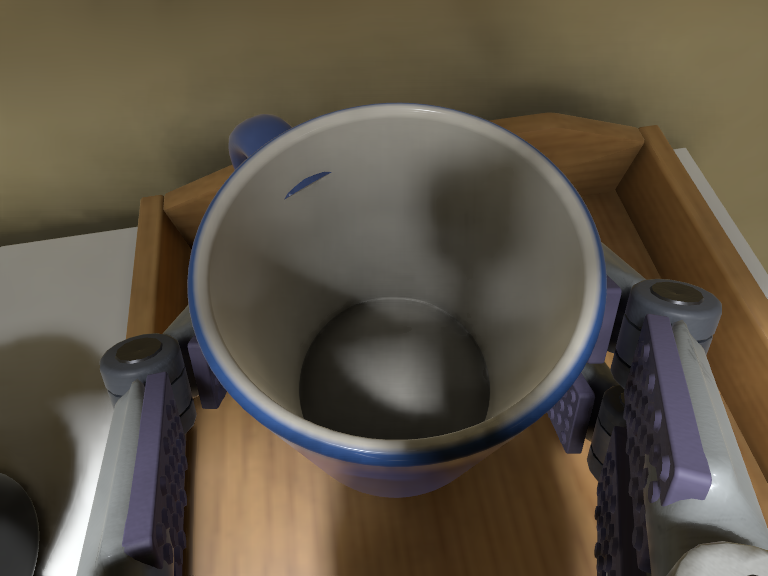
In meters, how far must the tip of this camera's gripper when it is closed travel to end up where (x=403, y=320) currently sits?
0.049

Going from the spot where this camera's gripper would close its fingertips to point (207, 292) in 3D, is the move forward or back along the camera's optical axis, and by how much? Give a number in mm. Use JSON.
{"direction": "back", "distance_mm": 45}

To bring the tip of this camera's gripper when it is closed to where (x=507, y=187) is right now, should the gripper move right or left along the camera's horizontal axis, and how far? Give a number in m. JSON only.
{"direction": "right", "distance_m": 0.026}

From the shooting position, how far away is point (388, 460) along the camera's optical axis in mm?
70

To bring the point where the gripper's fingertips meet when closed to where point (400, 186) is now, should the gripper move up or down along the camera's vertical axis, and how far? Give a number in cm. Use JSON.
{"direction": "up", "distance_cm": 3.3}

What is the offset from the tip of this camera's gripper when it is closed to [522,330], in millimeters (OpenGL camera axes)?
(35, -7, 4)

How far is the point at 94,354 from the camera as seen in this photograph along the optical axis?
0.734 feet

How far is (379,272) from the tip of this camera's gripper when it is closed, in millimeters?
37

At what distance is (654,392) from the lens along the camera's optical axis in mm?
66

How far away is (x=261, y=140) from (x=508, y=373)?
95mm

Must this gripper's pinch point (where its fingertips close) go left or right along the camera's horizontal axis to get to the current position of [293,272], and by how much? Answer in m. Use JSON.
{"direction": "left", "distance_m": 0.030}

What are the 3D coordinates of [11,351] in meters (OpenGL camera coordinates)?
(-0.181, -0.031, -0.225)

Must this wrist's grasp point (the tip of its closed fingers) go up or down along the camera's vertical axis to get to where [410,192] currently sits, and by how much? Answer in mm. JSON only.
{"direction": "up", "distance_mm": 31}

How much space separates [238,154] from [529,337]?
9.5 cm

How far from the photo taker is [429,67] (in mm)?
215

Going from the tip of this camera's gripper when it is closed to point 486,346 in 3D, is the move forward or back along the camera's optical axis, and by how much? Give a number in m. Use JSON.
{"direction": "forward", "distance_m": 0.033}

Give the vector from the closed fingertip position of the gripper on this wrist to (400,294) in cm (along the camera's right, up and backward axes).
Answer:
(0.3, 0.2, -5.0)

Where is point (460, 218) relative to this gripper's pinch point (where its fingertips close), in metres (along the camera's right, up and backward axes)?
(0.018, 0.024, -0.001)

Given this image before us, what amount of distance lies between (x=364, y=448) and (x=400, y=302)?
113 mm

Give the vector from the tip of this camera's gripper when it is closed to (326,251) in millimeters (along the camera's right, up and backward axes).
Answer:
(-21, 16, -13)
